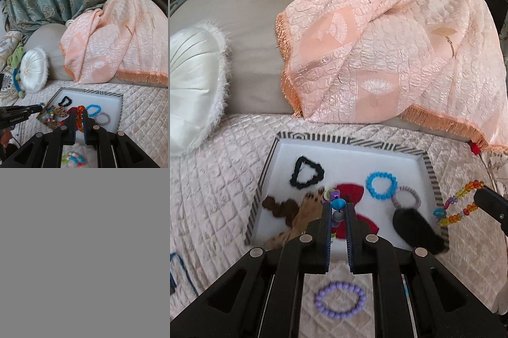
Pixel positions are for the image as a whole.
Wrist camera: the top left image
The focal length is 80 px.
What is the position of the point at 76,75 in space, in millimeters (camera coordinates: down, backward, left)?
(-53, -481, 45)

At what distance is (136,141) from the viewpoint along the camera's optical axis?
15.9cm

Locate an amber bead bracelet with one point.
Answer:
(79, 116)

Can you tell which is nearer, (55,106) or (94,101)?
(94,101)

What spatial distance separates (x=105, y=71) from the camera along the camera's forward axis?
37.7cm

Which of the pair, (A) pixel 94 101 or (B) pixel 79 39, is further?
(B) pixel 79 39

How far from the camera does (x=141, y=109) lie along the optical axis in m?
0.245

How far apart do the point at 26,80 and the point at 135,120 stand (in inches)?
29.11

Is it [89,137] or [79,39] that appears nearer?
[89,137]

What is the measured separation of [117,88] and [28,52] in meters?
0.701

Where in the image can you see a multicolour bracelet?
(74, 159)

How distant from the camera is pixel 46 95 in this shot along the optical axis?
481mm

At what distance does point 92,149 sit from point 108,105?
0.184 metres

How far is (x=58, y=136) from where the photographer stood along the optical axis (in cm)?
5.7

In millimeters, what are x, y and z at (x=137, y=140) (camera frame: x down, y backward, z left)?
(171, -162, -176)

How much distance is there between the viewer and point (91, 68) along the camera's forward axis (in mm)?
421

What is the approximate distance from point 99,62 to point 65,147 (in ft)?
1.275

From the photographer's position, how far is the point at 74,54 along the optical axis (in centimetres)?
40.9

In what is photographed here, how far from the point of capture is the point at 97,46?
14.20 inches
